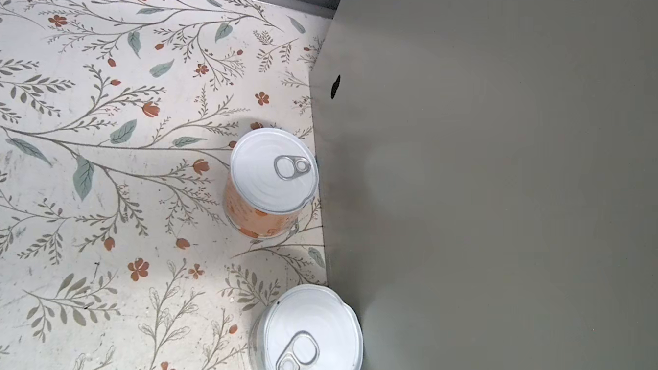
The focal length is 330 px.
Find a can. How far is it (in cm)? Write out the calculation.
Location: (271, 186)
Edges: (228, 176), (314, 192)
Span in the image = √((314 - 228)² + (192 - 176)²) = 87 px
Actual span ≈ 7.2 cm
Depth = focal length × actual span / span in the image = 330 × 7.2 / 87 = 27.3 cm
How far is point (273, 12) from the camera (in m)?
0.43
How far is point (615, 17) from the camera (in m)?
0.10
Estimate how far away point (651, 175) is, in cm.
9.5
